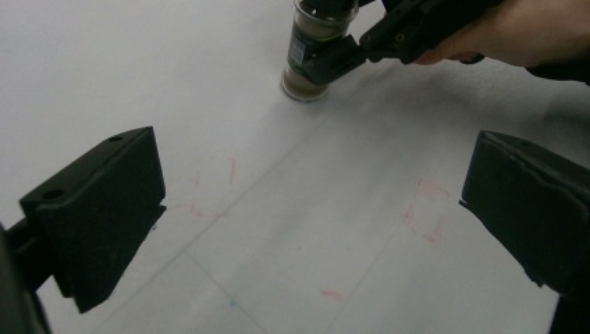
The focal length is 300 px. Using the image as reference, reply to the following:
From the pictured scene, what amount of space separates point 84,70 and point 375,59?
0.713 ft

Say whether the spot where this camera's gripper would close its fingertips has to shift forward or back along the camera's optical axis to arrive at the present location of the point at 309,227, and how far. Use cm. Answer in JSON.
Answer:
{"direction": "forward", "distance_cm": 9.0}

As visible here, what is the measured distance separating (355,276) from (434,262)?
0.057 metres

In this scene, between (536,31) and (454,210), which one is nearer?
(536,31)

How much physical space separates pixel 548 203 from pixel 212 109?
0.692 feet

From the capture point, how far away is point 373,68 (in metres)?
0.284

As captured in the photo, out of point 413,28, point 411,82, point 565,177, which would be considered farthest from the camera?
point 411,82

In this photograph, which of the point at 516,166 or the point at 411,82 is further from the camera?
the point at 411,82

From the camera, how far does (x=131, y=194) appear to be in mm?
73

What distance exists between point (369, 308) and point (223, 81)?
0.197m

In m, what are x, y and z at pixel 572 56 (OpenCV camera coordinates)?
(0.184, -0.074, 0.199)

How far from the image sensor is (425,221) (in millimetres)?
213

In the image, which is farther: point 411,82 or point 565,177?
point 411,82

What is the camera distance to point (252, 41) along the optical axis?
10.82 inches

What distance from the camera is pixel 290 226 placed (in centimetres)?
19.6

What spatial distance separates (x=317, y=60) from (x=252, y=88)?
0.066m

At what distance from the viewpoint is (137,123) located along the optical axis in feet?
0.704

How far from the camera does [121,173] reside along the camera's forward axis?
70 millimetres

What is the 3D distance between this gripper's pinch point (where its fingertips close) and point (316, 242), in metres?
0.101

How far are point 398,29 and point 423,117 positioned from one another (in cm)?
10.2

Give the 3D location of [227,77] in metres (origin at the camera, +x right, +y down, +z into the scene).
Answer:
(-0.056, -0.074, 0.249)

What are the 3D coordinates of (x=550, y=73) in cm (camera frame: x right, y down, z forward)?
(18.3, -6.8, 21.5)

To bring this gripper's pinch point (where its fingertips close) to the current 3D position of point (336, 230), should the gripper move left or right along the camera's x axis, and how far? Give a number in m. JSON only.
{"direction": "right", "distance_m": 0.022}

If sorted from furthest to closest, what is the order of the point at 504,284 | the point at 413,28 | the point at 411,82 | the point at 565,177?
1. the point at 411,82
2. the point at 504,284
3. the point at 413,28
4. the point at 565,177

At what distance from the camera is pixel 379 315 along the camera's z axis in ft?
0.584

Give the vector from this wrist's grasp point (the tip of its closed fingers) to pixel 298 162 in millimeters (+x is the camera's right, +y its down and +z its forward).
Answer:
(-2, 1, 112)

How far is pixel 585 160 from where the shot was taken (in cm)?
26.7
